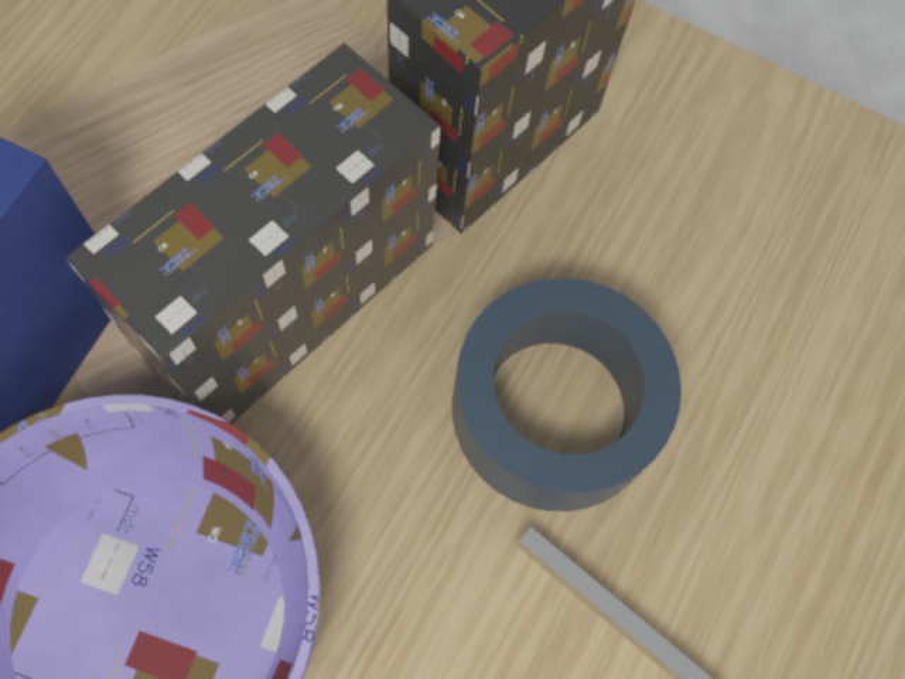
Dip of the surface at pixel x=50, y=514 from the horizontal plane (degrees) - 58 deg
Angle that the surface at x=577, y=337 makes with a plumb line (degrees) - 0 deg
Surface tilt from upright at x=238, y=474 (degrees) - 21 deg
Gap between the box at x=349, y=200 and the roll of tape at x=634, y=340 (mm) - 60 mm
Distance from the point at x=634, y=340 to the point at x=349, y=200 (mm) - 165 mm
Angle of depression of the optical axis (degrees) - 69 deg
